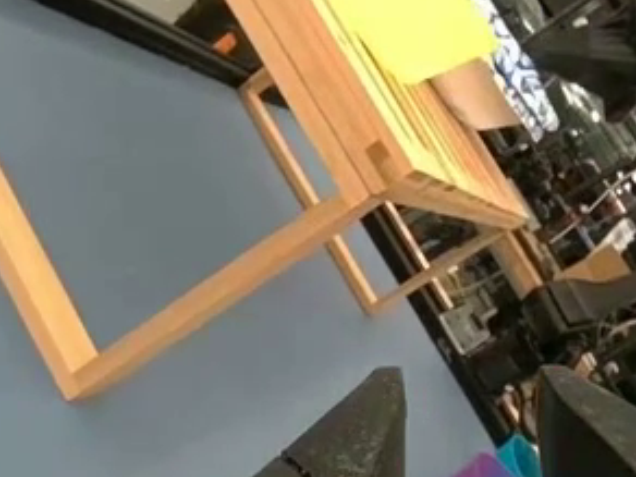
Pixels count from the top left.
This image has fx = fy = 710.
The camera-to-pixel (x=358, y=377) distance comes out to 51.3 cm.
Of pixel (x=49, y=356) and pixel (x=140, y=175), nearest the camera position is pixel (x=49, y=356).
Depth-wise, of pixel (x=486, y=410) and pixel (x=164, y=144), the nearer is pixel (x=164, y=144).
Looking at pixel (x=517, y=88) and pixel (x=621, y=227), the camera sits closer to pixel (x=517, y=88).
